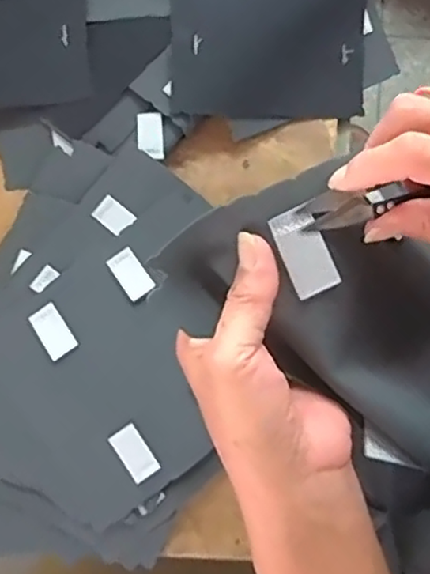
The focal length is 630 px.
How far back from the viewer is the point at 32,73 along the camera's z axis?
1.564 ft

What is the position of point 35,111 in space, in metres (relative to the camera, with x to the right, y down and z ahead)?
(-0.142, -0.139, 0.483)

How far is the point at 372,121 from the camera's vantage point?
1311mm

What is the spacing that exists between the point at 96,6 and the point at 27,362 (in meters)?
0.274

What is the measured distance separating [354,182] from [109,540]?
35.4 cm

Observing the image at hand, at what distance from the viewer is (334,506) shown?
28.0cm

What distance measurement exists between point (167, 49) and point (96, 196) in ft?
0.417

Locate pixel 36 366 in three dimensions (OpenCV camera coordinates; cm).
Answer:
(-12.7, 5.2, 47.8)

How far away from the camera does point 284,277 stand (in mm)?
270

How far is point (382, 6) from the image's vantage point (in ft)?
4.391

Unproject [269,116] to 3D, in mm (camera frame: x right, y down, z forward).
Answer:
(45, -139, 491)

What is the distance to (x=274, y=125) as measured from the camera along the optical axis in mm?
494

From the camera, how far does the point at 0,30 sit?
0.473 meters

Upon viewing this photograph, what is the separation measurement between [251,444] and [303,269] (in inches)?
2.81

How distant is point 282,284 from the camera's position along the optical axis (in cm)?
27.0

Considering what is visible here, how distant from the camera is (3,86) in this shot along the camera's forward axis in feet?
1.573

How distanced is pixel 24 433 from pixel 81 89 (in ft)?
0.837
